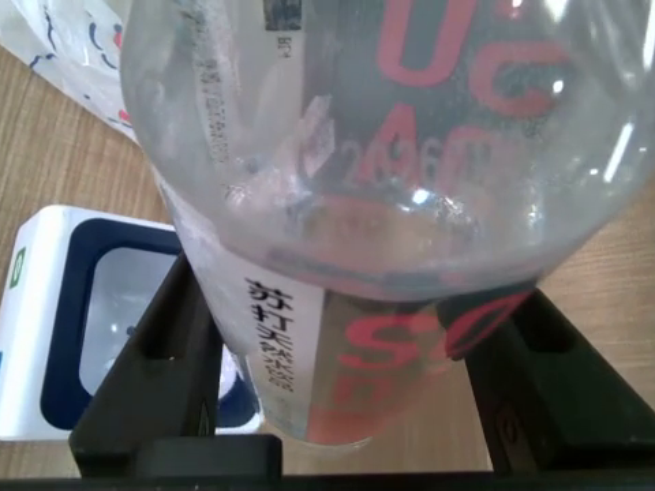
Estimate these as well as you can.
Depth reading at point x=456, y=456? Tell me briefly.
Answer: 35.9 cm.
How far is point x=12, y=25 from point x=11, y=268? Tell me briefly.
Answer: Around 12.8 cm, point to point.
If I'm looking through this camera, how far away is point x=62, y=381? Tell me briefly.
Answer: Its depth is about 19.0 cm.
depth of point x=12, y=25
Tell me briefly.
Answer: About 21.8 cm from the camera.
Say the depth of point x=23, y=47. Tell me briefly.
Answer: It's roughly 21.8 cm from the lens.
How much distance separates the camera from point x=7, y=97? Tell me briefly.
Answer: Its depth is about 21.2 cm.
